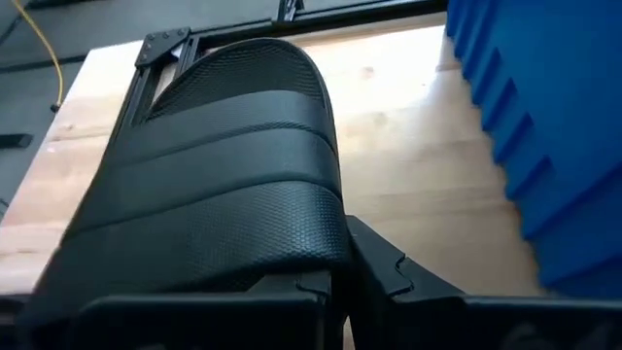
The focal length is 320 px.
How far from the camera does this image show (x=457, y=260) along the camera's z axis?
23.1 centimetres

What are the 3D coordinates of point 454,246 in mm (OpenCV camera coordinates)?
(107, 52, 236)

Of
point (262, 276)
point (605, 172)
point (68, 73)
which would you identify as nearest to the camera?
point (262, 276)

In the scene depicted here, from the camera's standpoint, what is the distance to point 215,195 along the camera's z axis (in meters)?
0.09

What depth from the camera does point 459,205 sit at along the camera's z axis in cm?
25.2

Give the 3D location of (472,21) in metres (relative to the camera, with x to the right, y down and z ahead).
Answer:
(0.140, -0.136, 0.272)

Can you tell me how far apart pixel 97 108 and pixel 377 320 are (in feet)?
1.41

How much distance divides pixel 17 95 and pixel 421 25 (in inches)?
93.27

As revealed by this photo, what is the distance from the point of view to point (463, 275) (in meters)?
0.23

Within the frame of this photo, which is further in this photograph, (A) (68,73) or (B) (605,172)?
(A) (68,73)

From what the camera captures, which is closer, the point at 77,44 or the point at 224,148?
the point at 224,148

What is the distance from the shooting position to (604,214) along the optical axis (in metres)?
0.14

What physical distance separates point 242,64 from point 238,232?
0.08m

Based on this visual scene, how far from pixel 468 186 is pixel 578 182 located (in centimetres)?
10.8

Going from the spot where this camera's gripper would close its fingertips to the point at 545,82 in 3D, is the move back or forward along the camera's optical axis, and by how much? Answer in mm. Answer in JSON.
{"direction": "forward", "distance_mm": 64}

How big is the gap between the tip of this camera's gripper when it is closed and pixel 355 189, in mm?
168

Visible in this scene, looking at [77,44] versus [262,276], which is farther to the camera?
[77,44]

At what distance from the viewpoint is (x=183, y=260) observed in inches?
2.96

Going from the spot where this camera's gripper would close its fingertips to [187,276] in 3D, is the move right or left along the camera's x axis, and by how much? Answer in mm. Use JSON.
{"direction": "left", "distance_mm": 39}

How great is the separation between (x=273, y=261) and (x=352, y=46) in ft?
1.15

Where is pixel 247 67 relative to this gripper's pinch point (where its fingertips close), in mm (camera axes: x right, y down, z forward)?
(-37, -64, 19)

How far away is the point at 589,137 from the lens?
5.60 inches

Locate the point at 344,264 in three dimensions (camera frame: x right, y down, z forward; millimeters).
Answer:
(8, 21, 75)

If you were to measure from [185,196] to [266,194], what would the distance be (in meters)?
0.02

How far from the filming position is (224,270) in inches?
2.81

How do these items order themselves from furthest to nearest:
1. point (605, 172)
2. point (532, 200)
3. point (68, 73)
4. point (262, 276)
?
point (68, 73), point (532, 200), point (605, 172), point (262, 276)

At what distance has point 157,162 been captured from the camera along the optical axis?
0.10 metres
